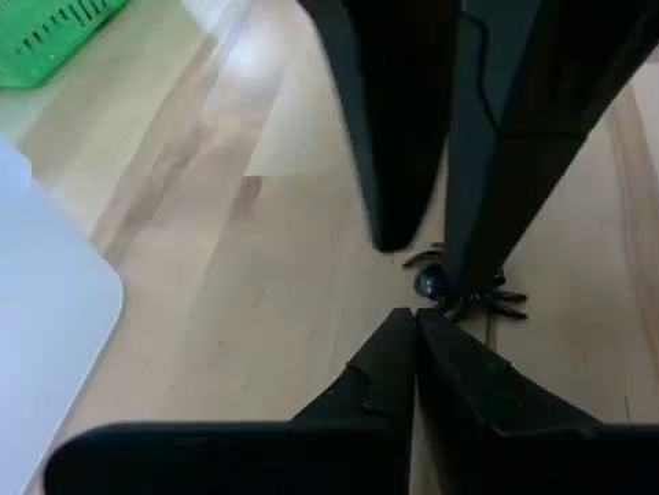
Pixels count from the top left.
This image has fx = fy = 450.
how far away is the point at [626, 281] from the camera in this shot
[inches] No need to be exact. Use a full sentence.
The camera is separated from the point at [626, 281] by 4 in.

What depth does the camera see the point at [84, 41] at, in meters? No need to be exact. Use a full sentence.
The point at [84, 41] is at a depth of 0.27 m.

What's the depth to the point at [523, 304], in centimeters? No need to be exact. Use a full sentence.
The z-distance from the camera to the point at [523, 304] is 11 cm.

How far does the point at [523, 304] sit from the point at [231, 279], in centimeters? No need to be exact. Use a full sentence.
A string stretched from the point at [231, 279] to the point at [523, 304] would measure 8 cm.

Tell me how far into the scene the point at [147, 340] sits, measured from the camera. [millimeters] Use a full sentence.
From the lens, the point at [147, 340] is about 135 mm away.

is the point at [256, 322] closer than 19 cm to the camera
yep

